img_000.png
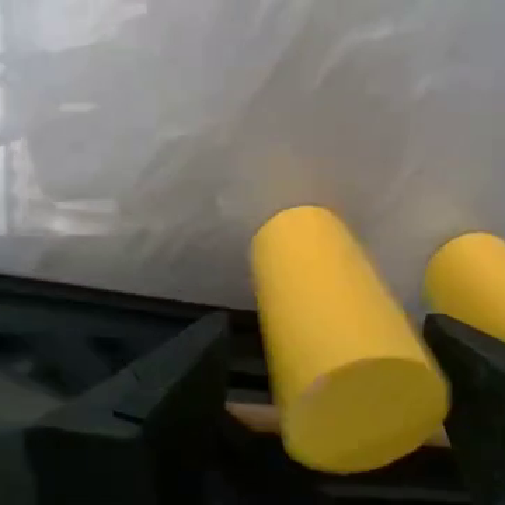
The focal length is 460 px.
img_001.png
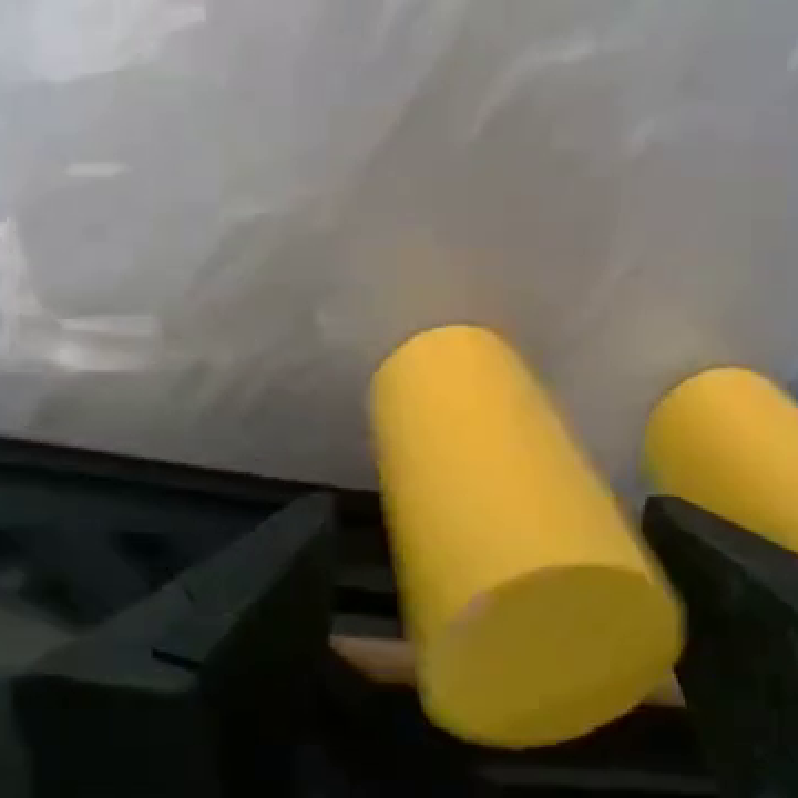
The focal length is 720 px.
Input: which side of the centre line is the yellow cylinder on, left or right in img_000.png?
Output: Right.
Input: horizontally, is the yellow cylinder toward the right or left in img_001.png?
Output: Right.
